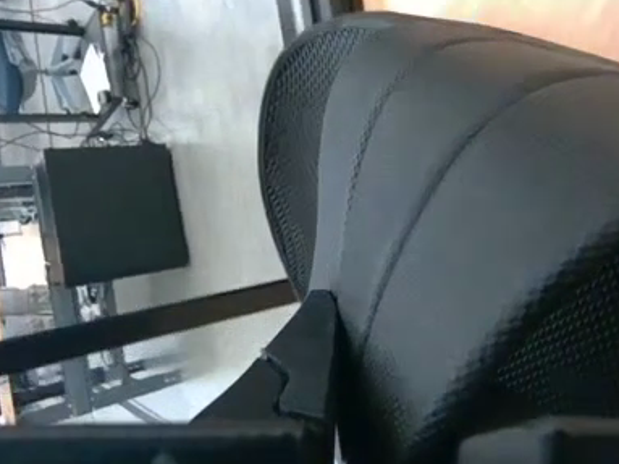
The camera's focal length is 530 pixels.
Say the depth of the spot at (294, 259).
About 14.0cm.
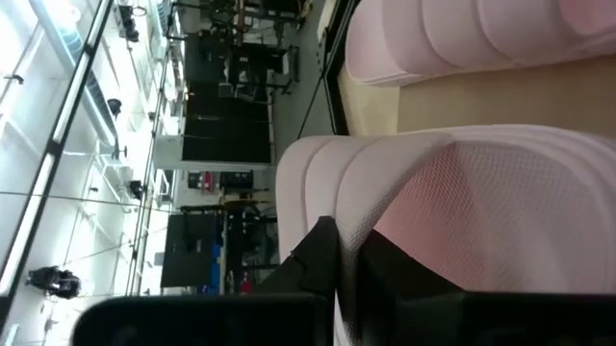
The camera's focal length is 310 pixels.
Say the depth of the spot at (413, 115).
About 30.9cm.
